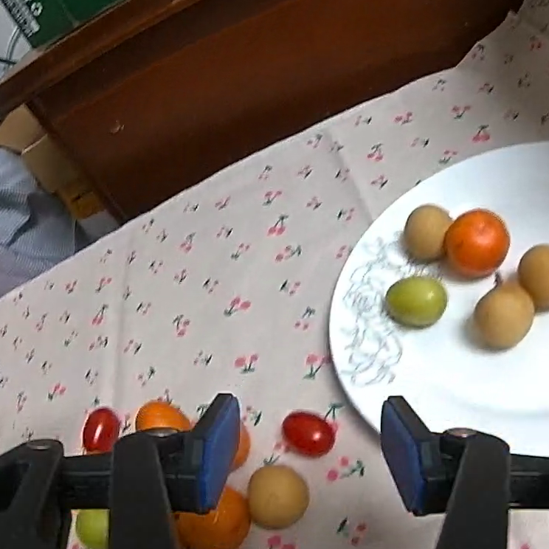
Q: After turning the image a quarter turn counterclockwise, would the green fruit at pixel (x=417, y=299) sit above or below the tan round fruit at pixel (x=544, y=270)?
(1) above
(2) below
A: (2)
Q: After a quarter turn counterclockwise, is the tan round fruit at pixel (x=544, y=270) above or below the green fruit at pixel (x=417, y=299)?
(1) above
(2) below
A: (1)
